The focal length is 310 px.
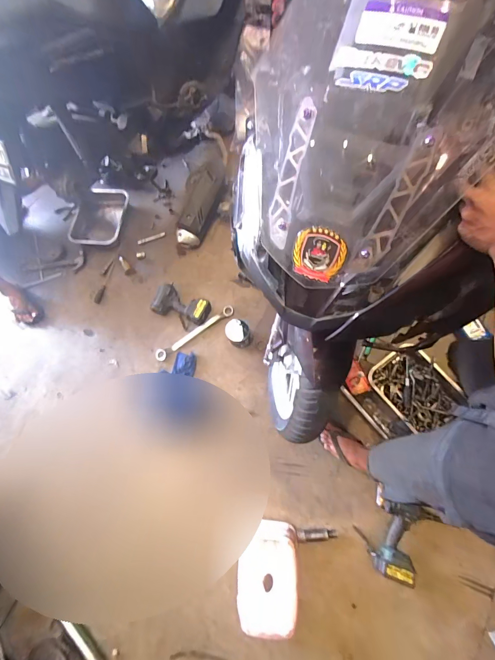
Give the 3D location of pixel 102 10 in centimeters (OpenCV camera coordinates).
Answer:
(-59.2, -130.9, 127.1)

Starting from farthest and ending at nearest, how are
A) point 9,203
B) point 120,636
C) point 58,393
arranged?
point 58,393
point 9,203
point 120,636

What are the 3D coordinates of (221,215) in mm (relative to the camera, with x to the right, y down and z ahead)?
(-151, -658, 1783)

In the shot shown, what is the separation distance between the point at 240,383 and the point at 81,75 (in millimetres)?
1406

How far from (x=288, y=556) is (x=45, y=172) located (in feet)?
6.714

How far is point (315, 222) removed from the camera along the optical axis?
1.512 ft

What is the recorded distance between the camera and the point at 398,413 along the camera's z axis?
4.202 ft

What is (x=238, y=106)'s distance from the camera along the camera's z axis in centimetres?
217.0

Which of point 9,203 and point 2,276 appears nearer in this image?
point 9,203

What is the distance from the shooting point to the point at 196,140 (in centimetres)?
229.1

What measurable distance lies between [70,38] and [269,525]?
6.185 ft

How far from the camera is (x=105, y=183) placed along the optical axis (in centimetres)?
195.1

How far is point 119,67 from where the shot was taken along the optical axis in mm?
1358

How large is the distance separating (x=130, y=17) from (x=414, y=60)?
5.459 ft

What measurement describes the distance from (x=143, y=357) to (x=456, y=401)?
1336mm

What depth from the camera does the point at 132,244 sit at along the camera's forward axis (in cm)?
176.6

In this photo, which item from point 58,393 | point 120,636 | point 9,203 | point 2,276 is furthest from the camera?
point 2,276

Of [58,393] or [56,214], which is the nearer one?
[58,393]

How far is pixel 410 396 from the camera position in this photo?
1.297 m

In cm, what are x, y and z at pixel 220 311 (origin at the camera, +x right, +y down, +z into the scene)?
(-13.1, -9.0, 152.0)

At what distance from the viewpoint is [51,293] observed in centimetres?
167.6

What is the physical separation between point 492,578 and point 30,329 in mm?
2234

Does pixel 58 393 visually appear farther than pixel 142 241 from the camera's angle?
No
